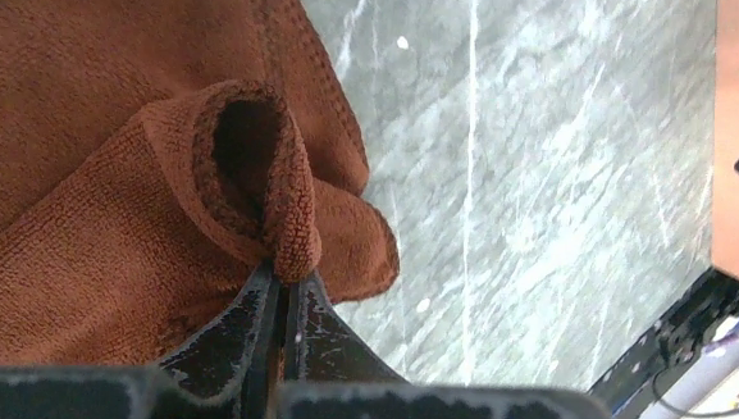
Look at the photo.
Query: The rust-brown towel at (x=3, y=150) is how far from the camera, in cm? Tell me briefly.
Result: In camera coordinates, the rust-brown towel at (x=3, y=150) has a depth of 13.2 centimetres.
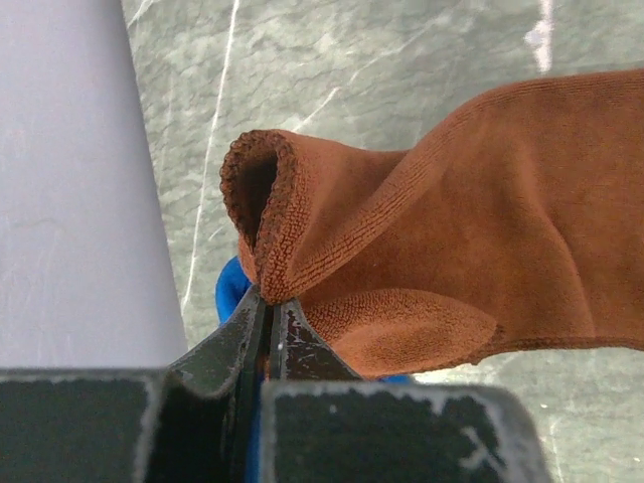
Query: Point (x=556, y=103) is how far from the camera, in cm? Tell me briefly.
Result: In camera coordinates, point (x=556, y=103) has a depth of 24.0 centimetres.
